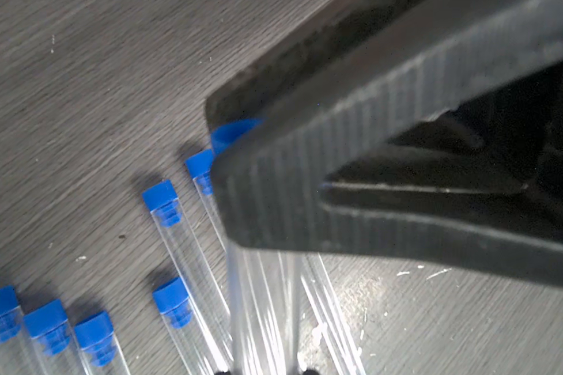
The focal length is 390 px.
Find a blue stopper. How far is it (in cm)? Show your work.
Pixel: (93, 330)
Endpoints: (88, 318), (108, 362)
Span in the image = sqrt((108 - 88)^2 + (362 - 318)^2) = 48 px
Actual span ≈ 2.3 cm
Depth = focal length * actual span / span in the image = 390 * 2.3 / 48 = 18.7 cm
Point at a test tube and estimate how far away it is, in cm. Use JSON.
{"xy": [200, 355], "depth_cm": 19.8}
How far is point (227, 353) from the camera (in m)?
0.202
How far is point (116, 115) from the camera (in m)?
0.200
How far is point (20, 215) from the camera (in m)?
0.182
